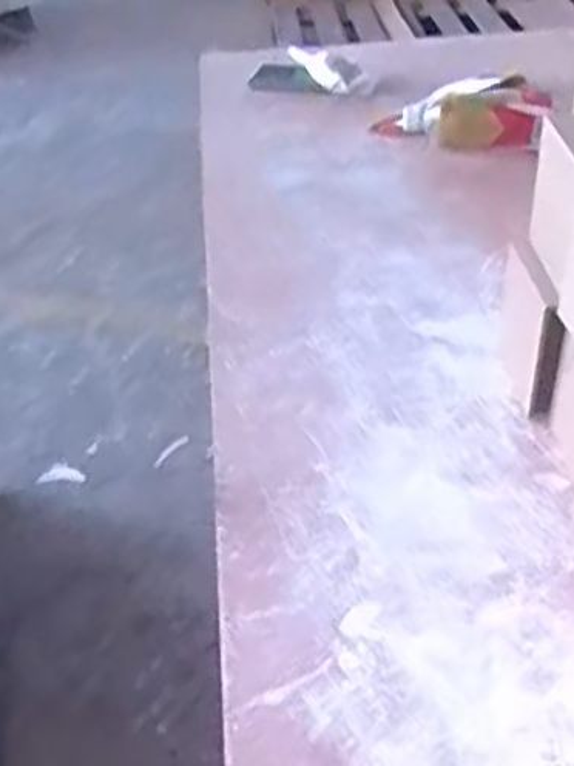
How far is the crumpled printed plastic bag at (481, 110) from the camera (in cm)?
122.8
